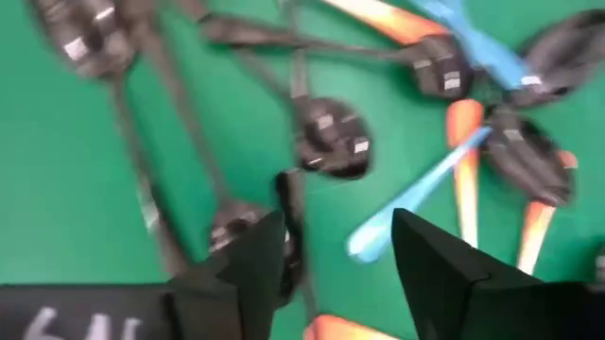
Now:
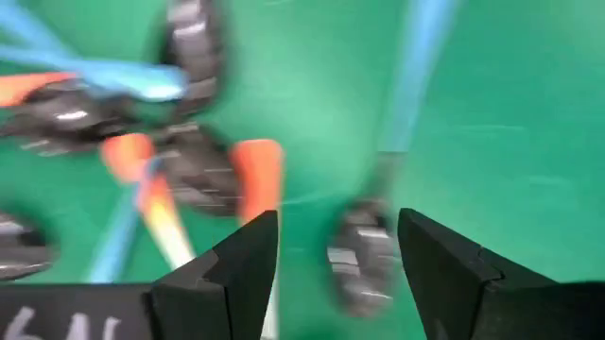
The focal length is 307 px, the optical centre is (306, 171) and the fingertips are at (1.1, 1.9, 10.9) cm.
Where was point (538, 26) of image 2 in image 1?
out of view
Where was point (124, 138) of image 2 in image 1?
[467, 102]
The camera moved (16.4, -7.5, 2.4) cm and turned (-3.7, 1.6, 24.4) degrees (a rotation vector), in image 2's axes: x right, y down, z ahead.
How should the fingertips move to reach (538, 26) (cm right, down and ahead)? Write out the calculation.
In image 1: out of view, so can't triangulate
Estimated depth ≈ 20.6 cm
Right of the camera ≈ 15.8 cm
Down from the camera ≈ -9.8 cm
From the fingertips = (right, down, depth) - fingertips = (15.8, -9.8, 20.6) - (1.1, 1.9, 10.9) = (14.7, -11.7, 9.7) cm
Is that point where the fingertips would close? no
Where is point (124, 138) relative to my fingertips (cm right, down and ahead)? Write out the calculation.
In image 1: (467, 102)
Lens distortion: small
Without the rotation = (467, 102) rotated by (3.7, -1.6, -24.4) degrees = (413, 23)
Parallax in x = 413 - 124 = 289 px
Pixels from centre = 413 - 306 = 107 px
Depth = (focal length · move right - pixels from centre · move ahead) / parallax = (307 · 16.4 - 107 · 2.4) / 289 = (5034.8 - 256.8) / 289 = 4778 / 289 = 16.5 cm
Right of the camera = (x - centre x) · depth / focal length = (124 - 306) · 16.5 / 307 = -9.8 cm
Down from the camera = (y - centre y) · depth / focal length = (138 - 171) · 16.5 / 307 = -1.8 cm
From the fingertips = (right, down, depth) - fingertips = (-9.8, -1.8, 16.5) - (1.1, 1.9, 10.9) = (-10.9, -3.7, 5.6) cm
Is that point where the fingertips would close? no
